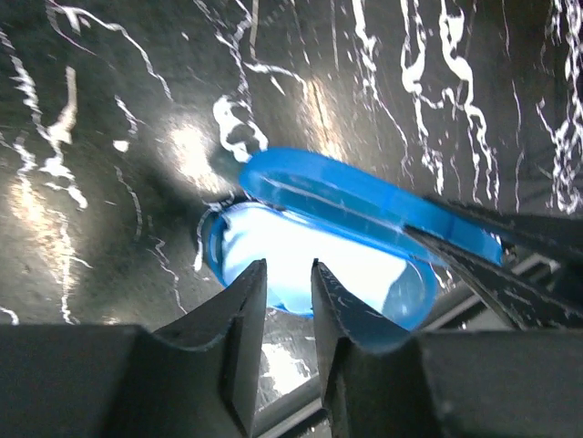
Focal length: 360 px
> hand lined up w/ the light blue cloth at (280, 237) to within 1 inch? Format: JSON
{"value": false}
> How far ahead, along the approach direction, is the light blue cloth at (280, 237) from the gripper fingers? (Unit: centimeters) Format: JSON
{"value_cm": 5.1}
